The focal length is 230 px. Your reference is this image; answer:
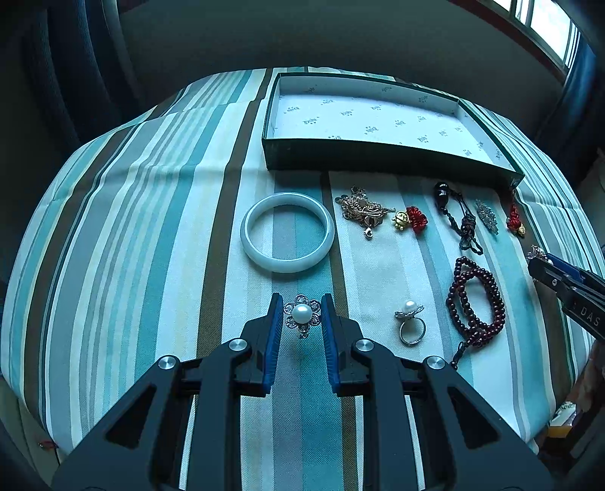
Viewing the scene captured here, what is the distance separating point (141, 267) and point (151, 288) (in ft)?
0.07

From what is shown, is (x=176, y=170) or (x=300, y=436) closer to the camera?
(x=300, y=436)

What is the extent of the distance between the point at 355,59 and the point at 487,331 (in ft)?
2.55

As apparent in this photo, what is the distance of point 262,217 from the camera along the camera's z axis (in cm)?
18.3

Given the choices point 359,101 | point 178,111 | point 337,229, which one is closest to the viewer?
point 337,229

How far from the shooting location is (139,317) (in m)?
0.14

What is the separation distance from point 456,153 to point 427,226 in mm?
159

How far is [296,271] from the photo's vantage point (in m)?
0.16

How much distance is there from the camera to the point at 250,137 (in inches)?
9.55

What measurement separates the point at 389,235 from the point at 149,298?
0.19 metres

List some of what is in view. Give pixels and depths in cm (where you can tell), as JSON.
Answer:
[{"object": "striped desk", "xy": [113, 226], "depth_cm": 17.6}, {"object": "jade bangle", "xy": [287, 232]}, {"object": "pearl flower brooch", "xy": [302, 315], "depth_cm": 11.7}, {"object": "open box", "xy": [378, 159], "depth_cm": 19.8}]

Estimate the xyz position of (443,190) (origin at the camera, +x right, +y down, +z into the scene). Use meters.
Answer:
(0.135, -0.051, 0.188)

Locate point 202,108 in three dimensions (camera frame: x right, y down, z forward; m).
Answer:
(-0.153, -0.211, 0.289)

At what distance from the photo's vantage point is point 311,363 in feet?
0.42

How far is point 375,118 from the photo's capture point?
0.898 ft

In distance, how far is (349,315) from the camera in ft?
0.47

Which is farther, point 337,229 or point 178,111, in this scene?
point 178,111

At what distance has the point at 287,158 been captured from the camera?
0.654 ft
